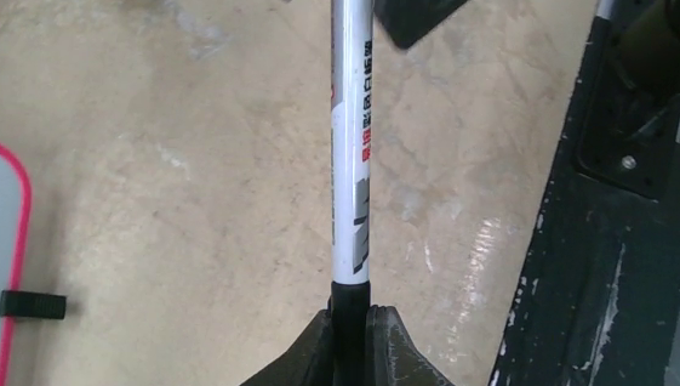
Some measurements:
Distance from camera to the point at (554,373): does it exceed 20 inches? no
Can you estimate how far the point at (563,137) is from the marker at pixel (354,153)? 10.8 inches
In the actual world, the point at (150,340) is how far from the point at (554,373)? 9.5 inches
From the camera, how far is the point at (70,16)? 13.7 inches
